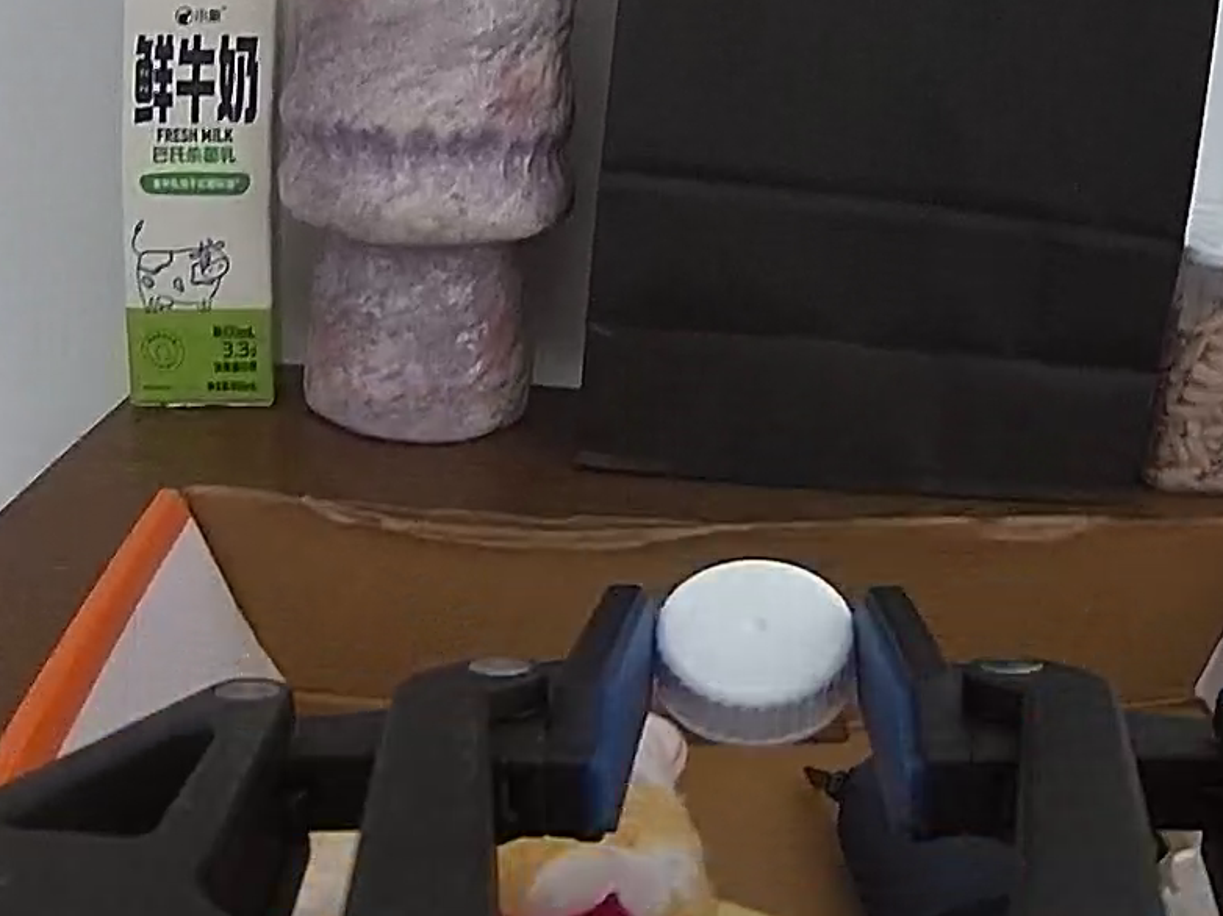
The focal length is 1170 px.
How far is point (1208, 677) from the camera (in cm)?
35.4
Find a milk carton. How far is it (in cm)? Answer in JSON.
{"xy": [200, 160], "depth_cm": 47.6}
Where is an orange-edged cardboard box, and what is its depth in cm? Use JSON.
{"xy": [560, 565], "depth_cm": 30.5}
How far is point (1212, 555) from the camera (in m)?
0.340
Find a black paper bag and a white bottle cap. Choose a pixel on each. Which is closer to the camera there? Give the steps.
Black paper bag: at (907, 97), depth ≈ 47.4 cm
White bottle cap: at (756, 660), depth ≈ 13.8 cm
Comparison: 13.8 < 47.4
Answer: white bottle cap
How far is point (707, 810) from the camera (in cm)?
29.4
